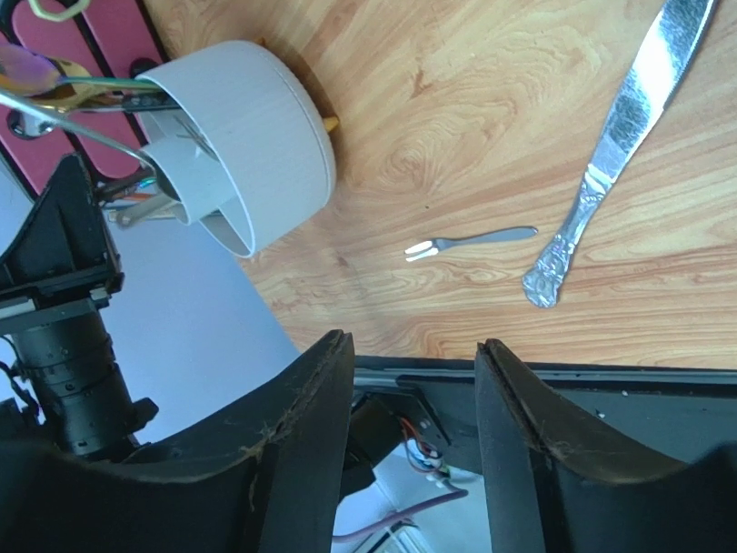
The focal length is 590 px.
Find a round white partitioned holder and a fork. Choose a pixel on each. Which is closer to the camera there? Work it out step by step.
Round white partitioned holder: at (253, 121), depth ≈ 38.4 cm
Fork: at (432, 246), depth ≈ 43.1 cm
Compare the depths: 38.4 < 43.1
Answer: round white partitioned holder
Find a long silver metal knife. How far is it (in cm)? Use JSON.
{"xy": [670, 44], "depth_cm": 21.9}
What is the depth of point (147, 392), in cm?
84.5
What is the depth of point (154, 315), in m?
0.846
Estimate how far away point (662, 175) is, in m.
0.258
